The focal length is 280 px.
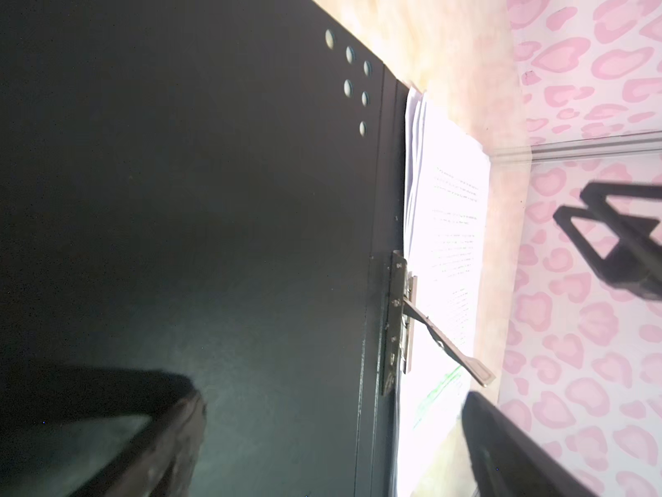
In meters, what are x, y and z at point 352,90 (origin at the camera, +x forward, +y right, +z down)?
(0.144, 0.011, -0.077)

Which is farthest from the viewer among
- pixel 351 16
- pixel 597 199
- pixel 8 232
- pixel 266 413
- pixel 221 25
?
pixel 597 199

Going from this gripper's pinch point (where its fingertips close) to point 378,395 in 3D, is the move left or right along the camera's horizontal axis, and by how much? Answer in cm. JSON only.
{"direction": "right", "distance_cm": 3.3}

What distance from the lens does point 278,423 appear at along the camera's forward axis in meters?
0.126

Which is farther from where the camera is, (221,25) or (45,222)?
(221,25)

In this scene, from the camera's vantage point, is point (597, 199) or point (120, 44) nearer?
point (120, 44)

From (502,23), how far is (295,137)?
1.373ft

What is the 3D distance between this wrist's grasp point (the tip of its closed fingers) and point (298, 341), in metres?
0.040

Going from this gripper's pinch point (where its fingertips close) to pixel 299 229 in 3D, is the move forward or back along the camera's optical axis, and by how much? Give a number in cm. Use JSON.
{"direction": "forward", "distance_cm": 3.0}

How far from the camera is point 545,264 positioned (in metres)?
0.690

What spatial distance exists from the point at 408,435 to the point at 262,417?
0.570 ft

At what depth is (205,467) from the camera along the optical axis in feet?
0.330

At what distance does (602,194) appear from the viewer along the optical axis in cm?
21.1

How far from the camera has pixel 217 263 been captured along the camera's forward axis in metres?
0.097

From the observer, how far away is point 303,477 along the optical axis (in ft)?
0.465

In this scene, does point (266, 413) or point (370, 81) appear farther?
point (370, 81)

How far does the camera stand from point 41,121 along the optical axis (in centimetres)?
6.2

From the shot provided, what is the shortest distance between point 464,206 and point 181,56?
0.949ft

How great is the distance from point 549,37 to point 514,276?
0.447 metres

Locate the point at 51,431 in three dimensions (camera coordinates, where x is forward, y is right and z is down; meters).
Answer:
(0.068, -0.069, 0.042)

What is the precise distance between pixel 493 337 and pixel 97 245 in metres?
0.610

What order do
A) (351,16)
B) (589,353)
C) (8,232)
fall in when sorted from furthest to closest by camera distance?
(589,353), (351,16), (8,232)

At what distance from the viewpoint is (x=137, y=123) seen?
0.076 m

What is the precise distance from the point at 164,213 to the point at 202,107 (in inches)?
1.34

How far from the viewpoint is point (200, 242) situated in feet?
0.301

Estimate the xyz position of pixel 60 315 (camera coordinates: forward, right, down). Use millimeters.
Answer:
(68, -66, 15)

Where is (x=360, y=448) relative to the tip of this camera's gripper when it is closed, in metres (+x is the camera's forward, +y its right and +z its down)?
(0.086, 0.020, 0.070)
